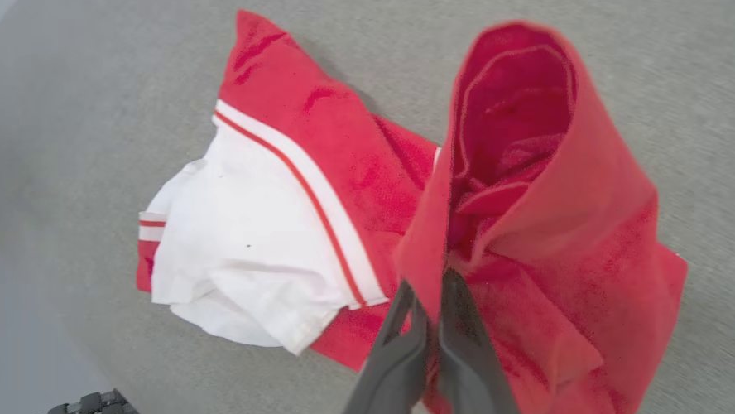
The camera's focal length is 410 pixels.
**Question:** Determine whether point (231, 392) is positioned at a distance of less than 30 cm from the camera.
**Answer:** Yes.

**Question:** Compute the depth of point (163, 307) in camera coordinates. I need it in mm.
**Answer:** 282

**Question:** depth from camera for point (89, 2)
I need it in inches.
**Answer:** 16.5

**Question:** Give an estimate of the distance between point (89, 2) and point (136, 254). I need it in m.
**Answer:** 0.264

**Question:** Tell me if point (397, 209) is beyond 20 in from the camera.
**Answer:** No.

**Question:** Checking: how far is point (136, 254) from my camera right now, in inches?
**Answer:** 11.9

